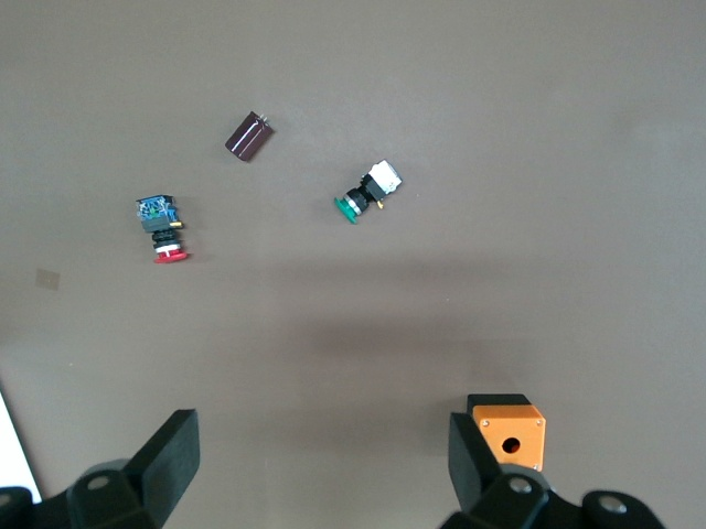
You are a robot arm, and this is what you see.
depth from camera for the red button
I need it in centimetres. Tell me briefly. It may not be in the frame, in which case answer 'none'.
Around 50.8 cm.
Which of the small dark block and the spot at <68, 400> is at the front, depth-wise? Answer in a sentence. It may not be in the frame, in which case answer 'none'.
The small dark block is closest.
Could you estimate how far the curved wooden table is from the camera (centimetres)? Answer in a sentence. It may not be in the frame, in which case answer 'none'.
none
Does the green-capped button sit beyond the 20 cm mark from the camera? It may not be in the frame, in which case answer 'none'.
yes
